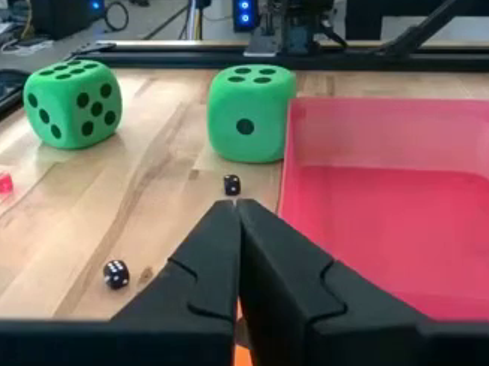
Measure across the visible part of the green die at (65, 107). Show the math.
Physical span ≈ 10.4 cm
Edge pixels: (29, 119), (118, 90)
Span in pixels = √((118 - 29)² + (119 - 90)²) = 94 px
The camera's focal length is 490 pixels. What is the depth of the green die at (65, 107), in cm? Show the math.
Depth = focal length · physical span / span in pixels = 490 · 10.4 / 94 = 54.2 cm
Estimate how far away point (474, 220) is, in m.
0.372
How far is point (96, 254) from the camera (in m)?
0.361
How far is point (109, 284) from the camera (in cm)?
32.4
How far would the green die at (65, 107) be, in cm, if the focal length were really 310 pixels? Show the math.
Depth = focal length · physical span / span in pixels = 310 · 10.4 / 94 = 34.3 cm
